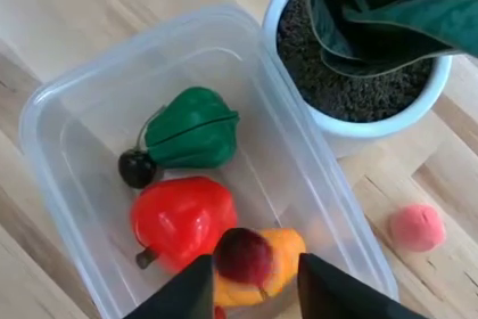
What 3D move, in the hand's own frame, puts the fingertips on the small dark ball?
A. 6.6 cm to the right; 0.0 cm up; 12.4 cm forward B. 6.6 cm to the left; 0.0 cm up; 12.4 cm forward
B
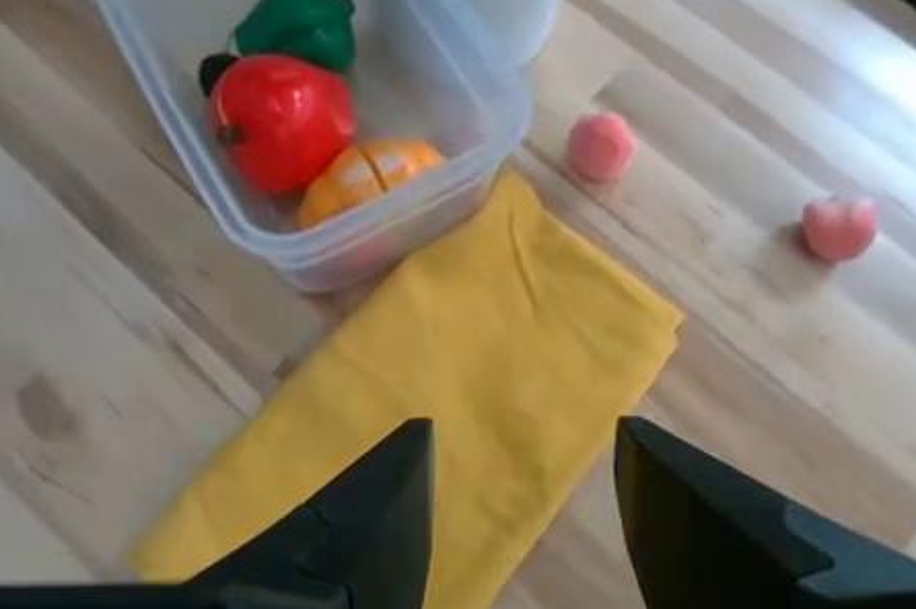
What 3D move, in the hand's own frame, puts the fingertips on the green pepper?
A. 9.0 cm to the right; 8.1 cm down; 23.8 cm forward B. 9.0 cm to the left; 8.1 cm down; 23.8 cm forward C. 9.0 cm to the right; 8.1 cm up; 23.8 cm forward D. 9.0 cm to the left; 8.1 cm up; 23.8 cm forward
D
